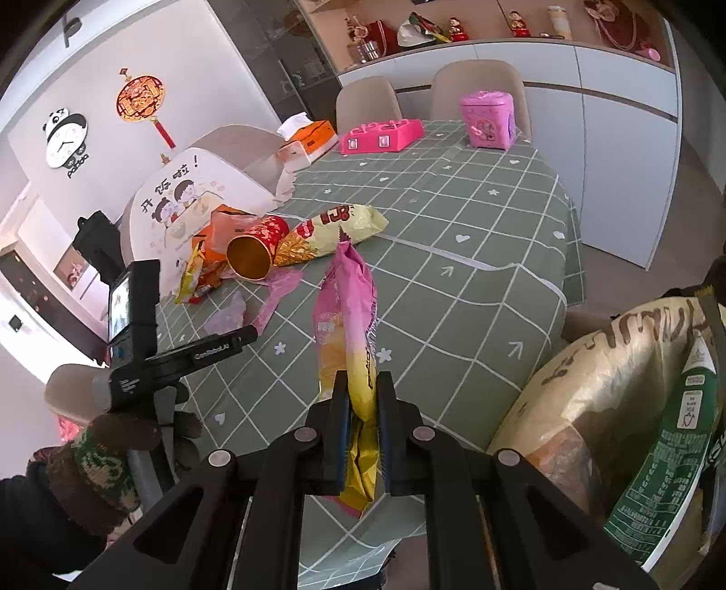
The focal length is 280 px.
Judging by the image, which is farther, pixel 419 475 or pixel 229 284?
pixel 229 284

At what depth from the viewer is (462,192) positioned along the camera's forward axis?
12.72 inches

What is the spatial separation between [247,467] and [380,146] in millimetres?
573

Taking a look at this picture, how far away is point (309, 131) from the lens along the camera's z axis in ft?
1.934

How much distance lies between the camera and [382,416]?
86mm

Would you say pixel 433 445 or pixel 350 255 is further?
pixel 350 255

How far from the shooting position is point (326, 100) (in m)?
1.406

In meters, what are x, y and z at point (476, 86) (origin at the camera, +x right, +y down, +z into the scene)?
(0.385, -0.744, 0.659)

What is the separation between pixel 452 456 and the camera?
66 mm

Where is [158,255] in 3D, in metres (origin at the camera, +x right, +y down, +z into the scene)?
(-0.440, -0.114, 0.480)

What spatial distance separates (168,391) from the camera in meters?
0.165

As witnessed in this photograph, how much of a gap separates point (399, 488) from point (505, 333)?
0.162m

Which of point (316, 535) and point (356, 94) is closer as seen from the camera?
point (316, 535)

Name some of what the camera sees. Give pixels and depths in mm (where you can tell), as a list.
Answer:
- green carton (671,454)
- tissue box (304,140): 569 mm
- purple wrapper (226,317): 345 mm
- pink case (381,134): 486 mm
- yellow sack (612,395)
- pink box (488,118): 325 mm

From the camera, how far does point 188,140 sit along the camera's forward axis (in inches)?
56.38

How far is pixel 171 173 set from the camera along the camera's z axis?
18.59 inches

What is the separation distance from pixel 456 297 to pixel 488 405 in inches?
3.92

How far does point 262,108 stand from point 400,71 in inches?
50.54
